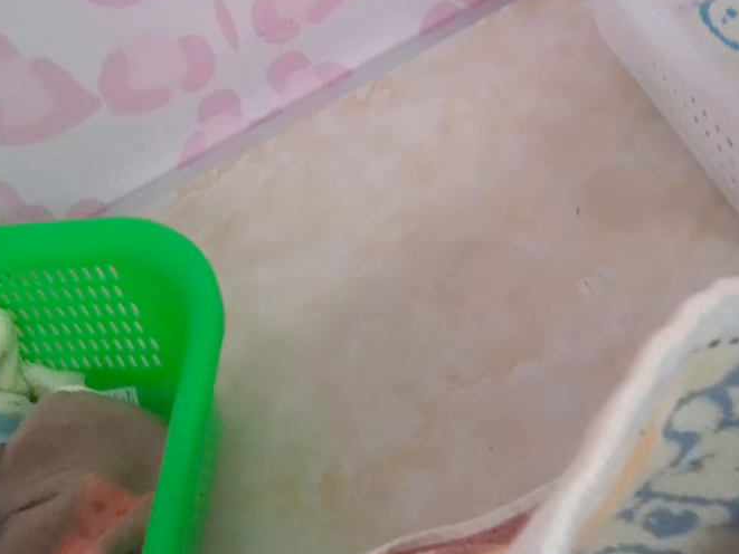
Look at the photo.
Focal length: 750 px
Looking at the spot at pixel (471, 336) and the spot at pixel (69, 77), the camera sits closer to the spot at pixel (471, 336).
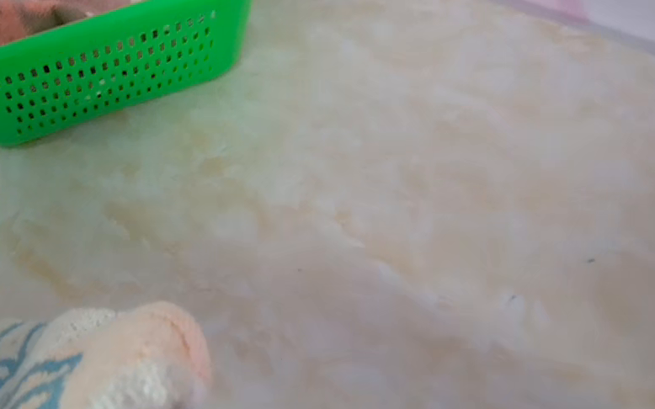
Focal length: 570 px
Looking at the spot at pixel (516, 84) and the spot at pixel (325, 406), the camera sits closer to the spot at pixel (325, 406).
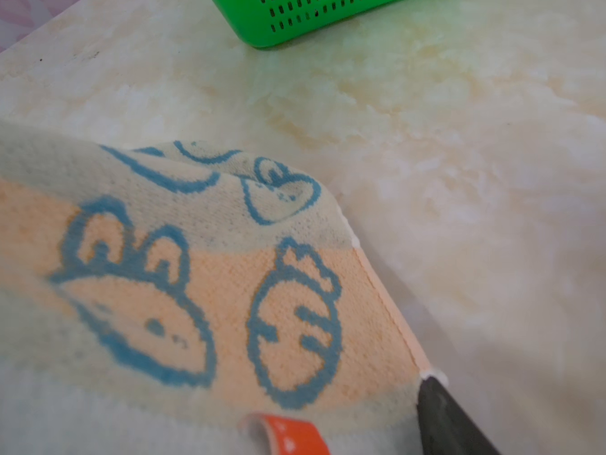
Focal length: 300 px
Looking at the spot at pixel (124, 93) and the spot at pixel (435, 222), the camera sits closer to the spot at pixel (435, 222).
